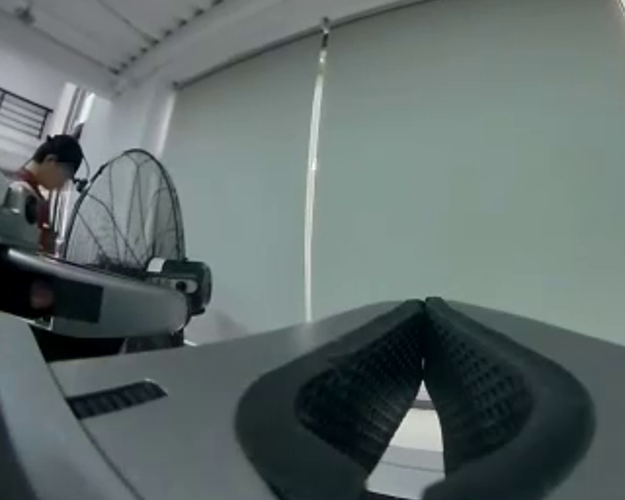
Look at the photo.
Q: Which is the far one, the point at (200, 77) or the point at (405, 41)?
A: the point at (200, 77)
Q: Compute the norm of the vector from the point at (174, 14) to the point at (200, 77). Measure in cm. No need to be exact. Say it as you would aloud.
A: sixty-two centimetres
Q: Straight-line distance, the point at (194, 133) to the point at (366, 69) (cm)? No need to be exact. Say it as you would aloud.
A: one hundred seventy-three centimetres
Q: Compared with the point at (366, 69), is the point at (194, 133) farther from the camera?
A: yes
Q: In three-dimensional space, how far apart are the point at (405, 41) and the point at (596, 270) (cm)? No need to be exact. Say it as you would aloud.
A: one hundred fifty-nine centimetres
